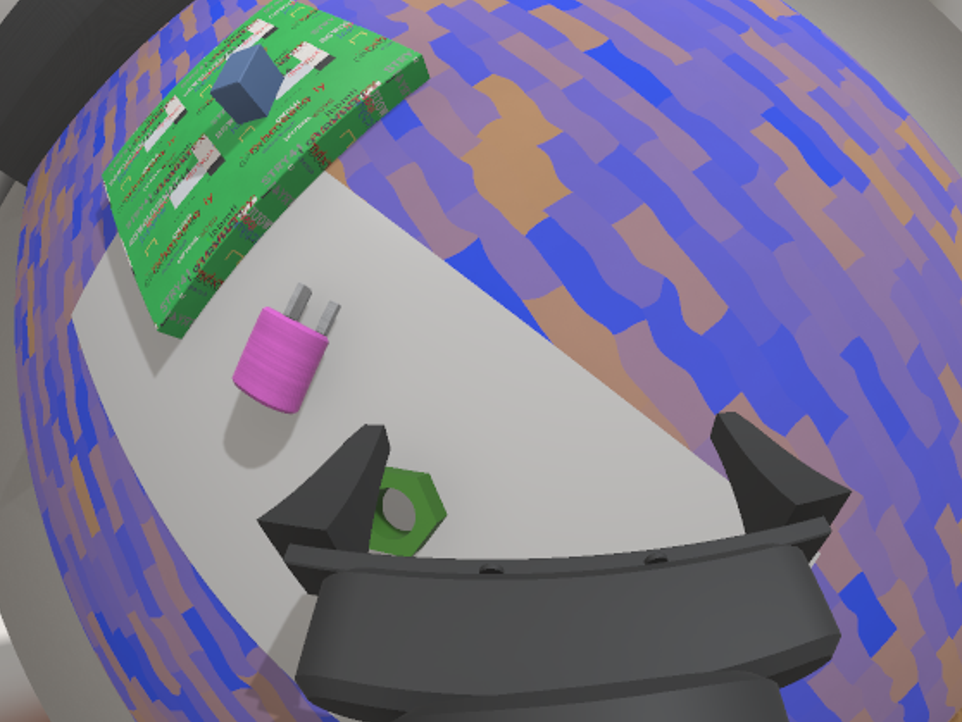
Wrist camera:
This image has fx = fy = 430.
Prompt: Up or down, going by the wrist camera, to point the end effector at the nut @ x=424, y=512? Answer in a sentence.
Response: Shift down, then it points at the nut @ x=424, y=512.

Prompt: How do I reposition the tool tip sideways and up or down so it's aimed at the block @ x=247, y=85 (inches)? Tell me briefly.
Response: Just 7.2 inches to the left and 5.2 inches up.

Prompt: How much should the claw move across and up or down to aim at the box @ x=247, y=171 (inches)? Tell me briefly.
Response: Approximately 7.2 inches to the left and 3.0 inches up.

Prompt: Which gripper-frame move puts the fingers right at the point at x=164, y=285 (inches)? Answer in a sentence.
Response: Move the gripper 9.4 inches to the left, 0.7 inches up and 4.1 inches forward.

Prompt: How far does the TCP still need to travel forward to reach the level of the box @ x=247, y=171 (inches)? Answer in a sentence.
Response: I'd say 5.8 inches.

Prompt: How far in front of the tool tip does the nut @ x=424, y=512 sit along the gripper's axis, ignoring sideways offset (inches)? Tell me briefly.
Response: Looks like 0.7 inches.

